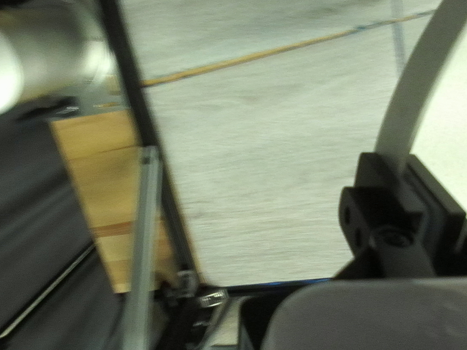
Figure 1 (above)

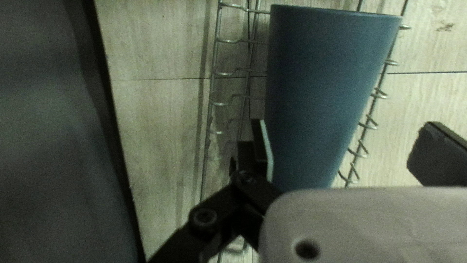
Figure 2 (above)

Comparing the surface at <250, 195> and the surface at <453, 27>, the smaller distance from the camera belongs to the surface at <250, 195>.
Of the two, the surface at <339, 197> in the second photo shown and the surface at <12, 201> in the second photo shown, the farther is the surface at <12, 201> in the second photo shown.
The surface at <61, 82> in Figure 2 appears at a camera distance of 11 inches.
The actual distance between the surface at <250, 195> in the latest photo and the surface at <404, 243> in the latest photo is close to 2 inches.
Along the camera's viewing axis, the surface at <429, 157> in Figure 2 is 5 inches out.
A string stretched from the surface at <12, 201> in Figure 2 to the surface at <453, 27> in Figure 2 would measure 17 inches.
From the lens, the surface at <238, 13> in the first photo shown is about 19 inches away.
